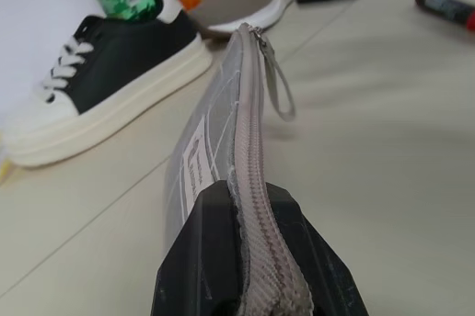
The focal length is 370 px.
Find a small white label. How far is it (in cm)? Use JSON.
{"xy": [198, 164], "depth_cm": 13.7}
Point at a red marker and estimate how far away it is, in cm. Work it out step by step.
Pixel: (460, 13)
Edge pixels: (455, 23), (462, 2)
Apparent size = √((462 - 455)² + (23 - 2)²) = 22 px
Physical size ≈ 1.9 cm
Distance = focal length · physical size / apparent size = 370 · 1.9 / 22 = 32.0 cm
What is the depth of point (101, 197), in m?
0.311
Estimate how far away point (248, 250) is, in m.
0.064
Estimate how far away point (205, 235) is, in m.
0.068
